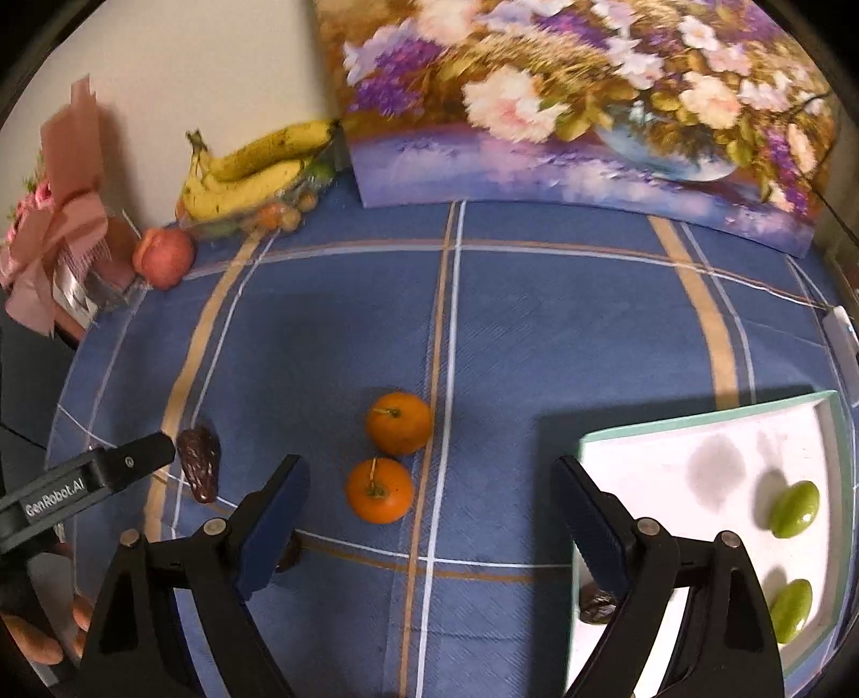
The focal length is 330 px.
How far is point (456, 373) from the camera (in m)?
0.202
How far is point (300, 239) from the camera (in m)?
0.294
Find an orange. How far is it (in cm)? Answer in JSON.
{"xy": [398, 420], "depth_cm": 17.0}
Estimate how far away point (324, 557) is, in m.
0.163
